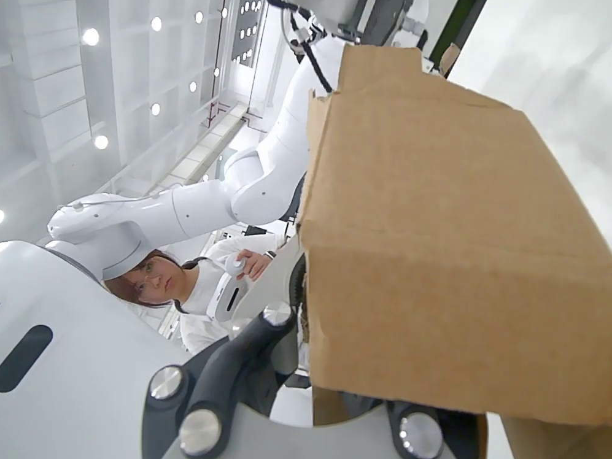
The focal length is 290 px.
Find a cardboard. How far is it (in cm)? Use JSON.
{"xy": [464, 280], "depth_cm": 5.9}
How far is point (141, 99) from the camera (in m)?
4.70
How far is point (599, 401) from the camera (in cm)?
4.8
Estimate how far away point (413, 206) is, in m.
0.07
